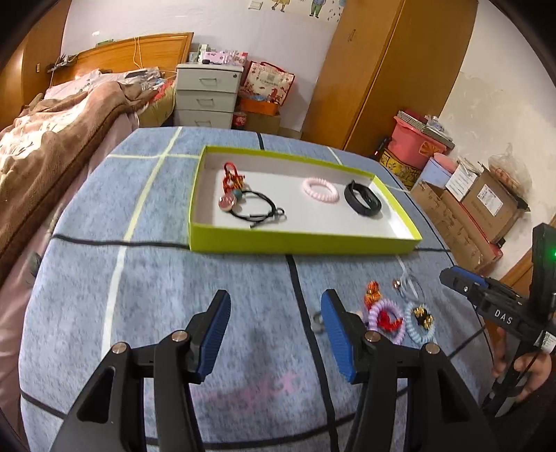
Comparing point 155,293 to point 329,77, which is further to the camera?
point 329,77

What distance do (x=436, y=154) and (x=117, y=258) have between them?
124.5cm

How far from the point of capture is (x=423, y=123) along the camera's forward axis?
2.606ft

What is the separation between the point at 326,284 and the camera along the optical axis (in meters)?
0.19

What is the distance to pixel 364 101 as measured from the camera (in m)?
0.85

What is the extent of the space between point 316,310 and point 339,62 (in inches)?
60.33

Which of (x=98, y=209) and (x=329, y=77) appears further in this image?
(x=329, y=77)

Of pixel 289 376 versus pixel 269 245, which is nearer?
pixel 289 376

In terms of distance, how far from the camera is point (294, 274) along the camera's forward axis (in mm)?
189

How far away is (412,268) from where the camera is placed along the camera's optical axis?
0.24 m

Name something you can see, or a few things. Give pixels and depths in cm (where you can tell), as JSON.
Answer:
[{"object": "blue checked blanket", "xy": [174, 278], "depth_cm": 15.5}, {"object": "charm cord", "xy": [255, 208]}, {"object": "black band", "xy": [362, 198]}, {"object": "pink coil tie", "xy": [320, 191]}, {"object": "lime-edged tray", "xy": [302, 243], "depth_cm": 19.0}]

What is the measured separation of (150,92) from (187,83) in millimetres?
226

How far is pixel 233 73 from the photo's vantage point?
36.46 inches

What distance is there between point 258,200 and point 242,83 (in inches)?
57.73

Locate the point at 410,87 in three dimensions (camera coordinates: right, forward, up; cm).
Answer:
(72.3, 74.7, 80.7)

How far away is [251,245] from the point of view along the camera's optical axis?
0.593ft

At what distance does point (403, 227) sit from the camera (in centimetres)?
26.8

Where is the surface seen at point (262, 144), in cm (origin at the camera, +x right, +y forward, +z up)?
(-2.2, 35.2, 16.8)
